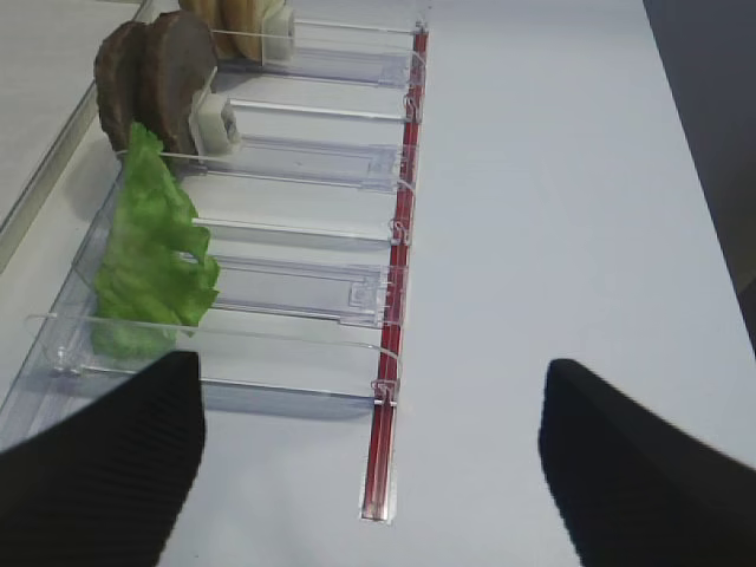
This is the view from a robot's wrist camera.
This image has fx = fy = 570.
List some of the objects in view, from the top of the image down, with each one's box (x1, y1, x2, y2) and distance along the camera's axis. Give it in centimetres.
bread slice: [138, 11, 217, 155], 33.0 cm
bread slice: [94, 21, 148, 151], 30.9 cm
green lettuce leaf: [91, 123, 220, 359], 27.5 cm

